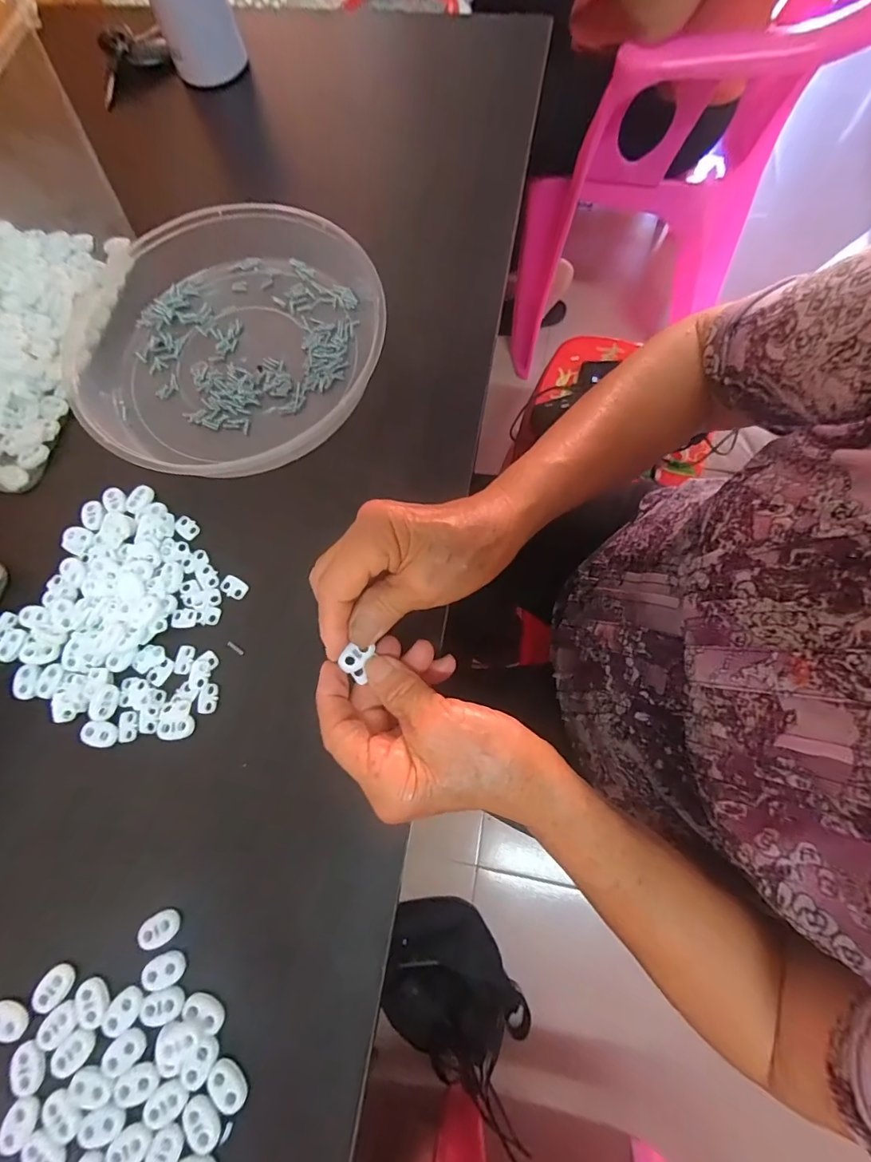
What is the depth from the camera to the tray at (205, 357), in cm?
36.0
